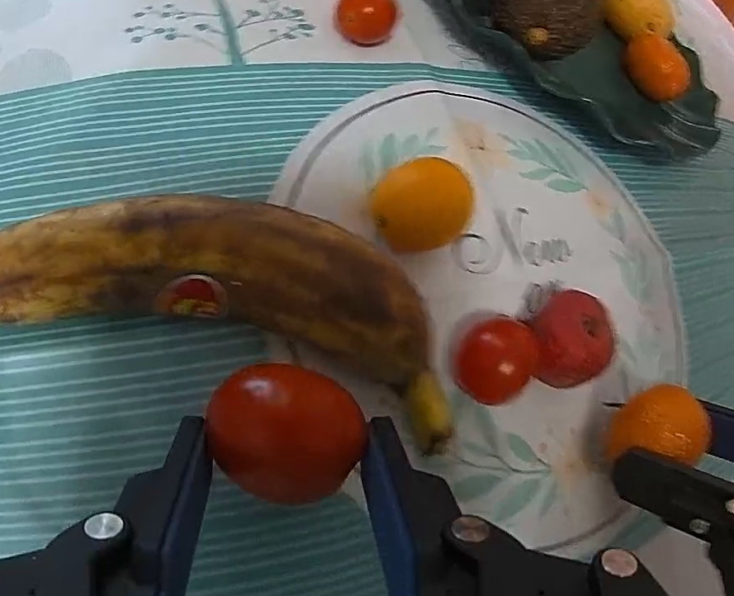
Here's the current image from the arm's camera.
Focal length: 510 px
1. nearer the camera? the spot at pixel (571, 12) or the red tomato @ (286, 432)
The red tomato @ (286, 432).
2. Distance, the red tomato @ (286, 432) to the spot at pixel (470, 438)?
3.2 inches.
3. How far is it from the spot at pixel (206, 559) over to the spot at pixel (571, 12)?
10.5 inches.
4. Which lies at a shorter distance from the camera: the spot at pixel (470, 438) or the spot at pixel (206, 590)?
The spot at pixel (206, 590).
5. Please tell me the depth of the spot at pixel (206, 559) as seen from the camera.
4.9 inches.
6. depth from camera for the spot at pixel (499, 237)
7.7 inches.
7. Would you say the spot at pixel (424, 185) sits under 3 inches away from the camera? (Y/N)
N.
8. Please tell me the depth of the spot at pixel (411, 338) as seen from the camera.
5.6 inches.
